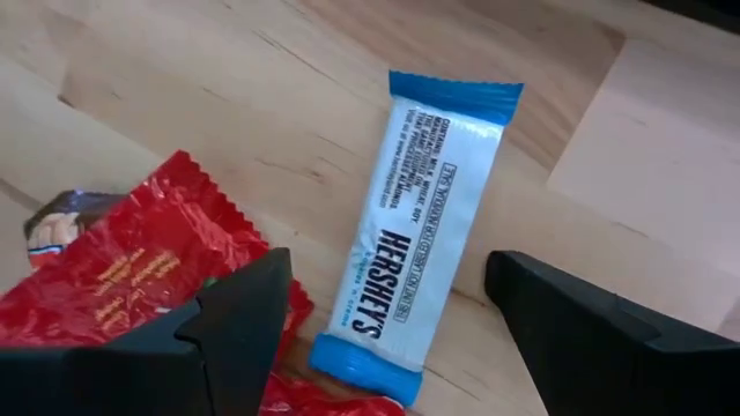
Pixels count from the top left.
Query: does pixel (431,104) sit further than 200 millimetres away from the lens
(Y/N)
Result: N
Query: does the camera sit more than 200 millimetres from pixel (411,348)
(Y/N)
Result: N
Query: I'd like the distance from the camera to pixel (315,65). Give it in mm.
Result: 111
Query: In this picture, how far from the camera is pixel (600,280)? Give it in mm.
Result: 98
